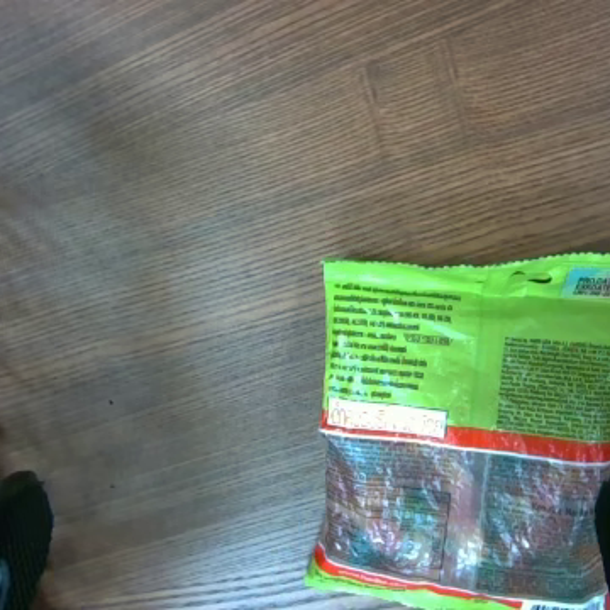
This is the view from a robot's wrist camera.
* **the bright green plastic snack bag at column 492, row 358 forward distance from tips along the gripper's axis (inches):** 5
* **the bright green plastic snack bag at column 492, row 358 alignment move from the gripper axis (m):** right 0.07; down 0.04
